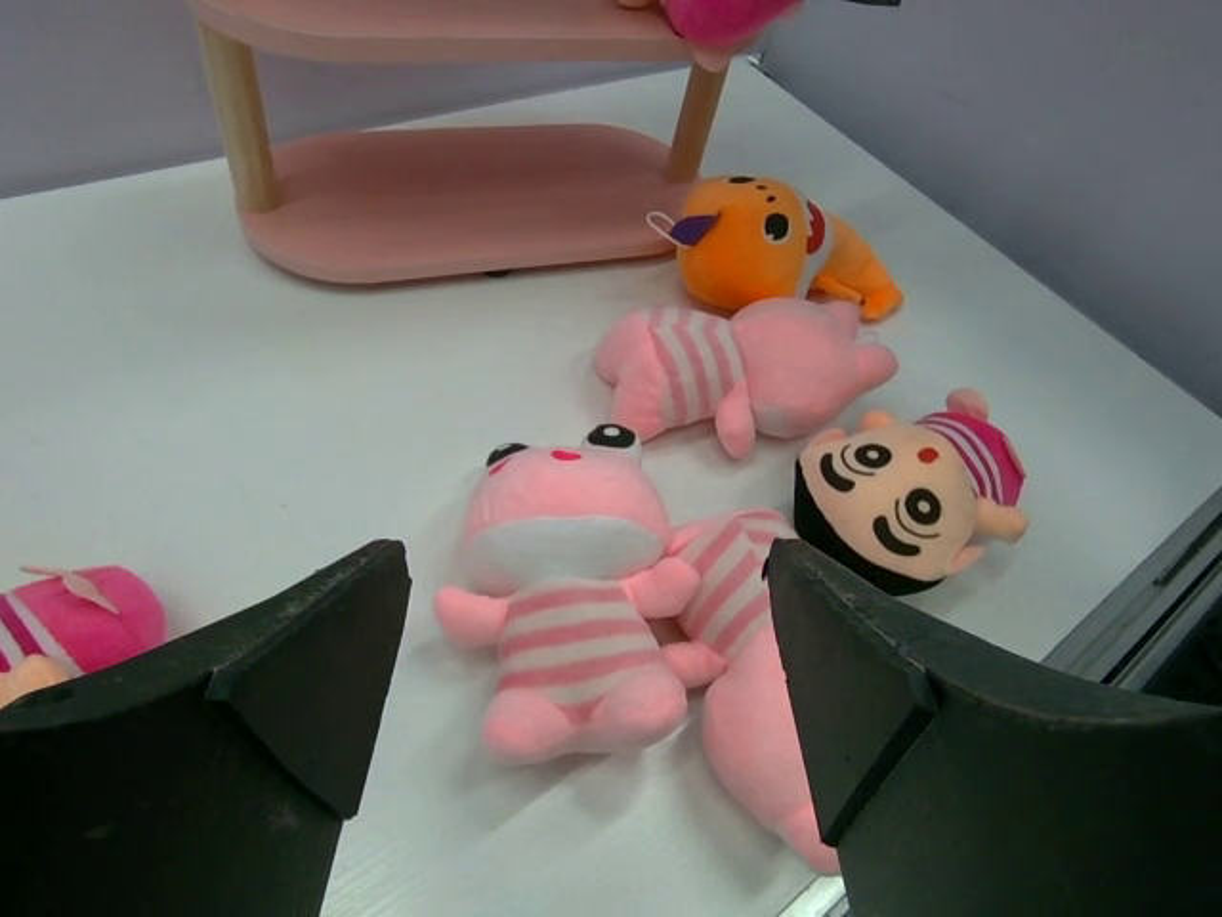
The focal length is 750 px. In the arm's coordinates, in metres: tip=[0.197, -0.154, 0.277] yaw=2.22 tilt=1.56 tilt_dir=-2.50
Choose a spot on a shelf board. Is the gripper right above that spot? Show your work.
Shelf board: pixel (319, 29)
Going straight down, the gripper lands at: (516, 847)
Error right in the picture ≈ -0.148 m
Error up in the picture ≈ 0.367 m
Picture right, in the arm's axes = (cos(yaw), sin(yaw)) = (cos(2.22), sin(2.22)) = (-0.605, 0.797)
Picture up, in the arm's axes = (-sin(yaw), cos(yaw)) = (-0.797, -0.605)
Move = error right * picture right + error up * picture up = -0.148 * (-0.605, 0.797) + 0.367 * (-0.797, -0.605) = (-0.203, -0.340) m
Goal = tip + move = (0.197, -0.154) + (-0.203, -0.340) = (-0.006, -0.494) m
Length of the move = sqrt((-0.203)^2 + (-0.340)^2) = 0.396 m
Lined up (within 0.02 m)? 0.396 >= 0.02, so no
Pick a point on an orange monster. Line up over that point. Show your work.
Orange monster: pixel (753, 239)
Going straight down, the gripper lands at: (516, 847)
Error right in the picture ≈ 0.138 m
Error up in the picture ≈ 0.390 m
Picture right, in the arm's axes = (cos(yaw), sin(yaw)) = (cos(2.22), sin(2.22)) = (-0.605, 0.797)
Picture up, in the arm's axes = (-sin(yaw), cos(yaw)) = (-0.797, -0.605)
Move = error right * picture right + error up * picture up = 0.138 * (-0.605, 0.797) + 0.390 * (-0.797, -0.605) = (-0.394, -0.126) m
Goal = tip + move = (0.197, -0.154) + (-0.394, -0.126) = (-0.197, -0.280) m
Length of the move = sqrt((-0.394)^2 + (-0.126)^2) = 0.414 m
Lined up before moving (within 0.02 m)? 0.414 >= 0.02, so no
